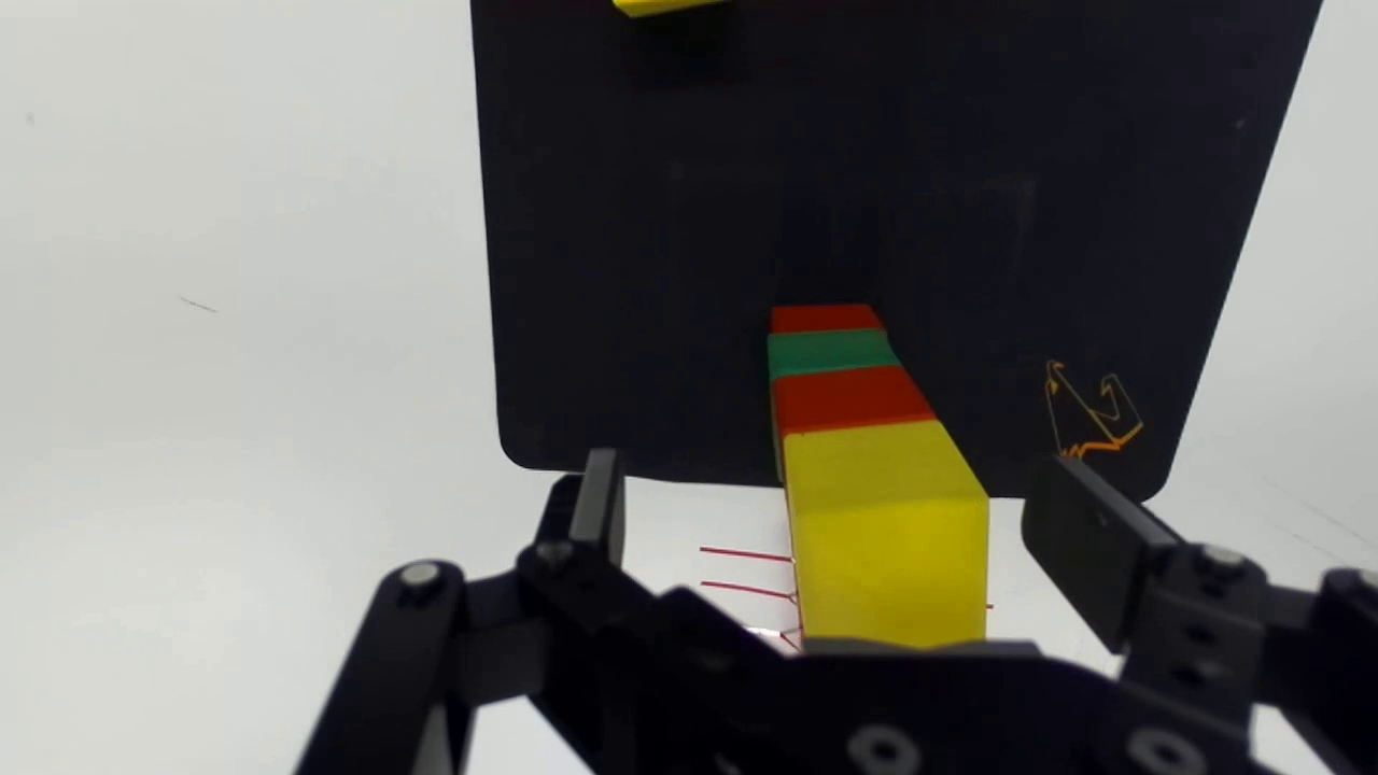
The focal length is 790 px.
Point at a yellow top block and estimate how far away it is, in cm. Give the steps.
Position in the image: (894, 571)
Edge pixels: (794, 547), (987, 528)
Size in pixels = √((987 - 794)² + (547 - 528)²) = 194 px
Real size ≈ 4.8 cm
Depth = focal length · real size / size in pixels = 790 · 4.8 / 194 = 19.5 cm
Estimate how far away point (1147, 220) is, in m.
0.373
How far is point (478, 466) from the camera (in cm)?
44.5
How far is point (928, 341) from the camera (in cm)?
40.0
